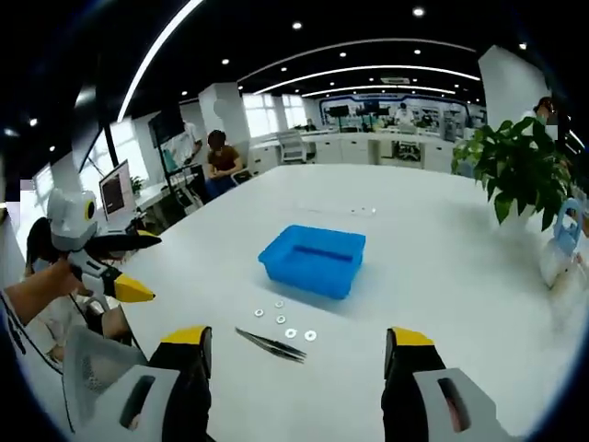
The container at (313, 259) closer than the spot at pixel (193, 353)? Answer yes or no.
no
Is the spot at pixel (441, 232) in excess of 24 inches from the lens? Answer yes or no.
no
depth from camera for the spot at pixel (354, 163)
Looking through the camera, the spot at pixel (354, 163) is about 247.2 centimeters away.
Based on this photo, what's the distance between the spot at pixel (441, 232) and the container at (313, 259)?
The distance of the spot at pixel (441, 232) from the container at (313, 259) is about 32.9 centimeters.
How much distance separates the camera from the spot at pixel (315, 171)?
From the lens, the spot at pixel (315, 171) is about 96.0 centimeters away.
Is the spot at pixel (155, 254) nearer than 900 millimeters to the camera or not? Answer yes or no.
yes
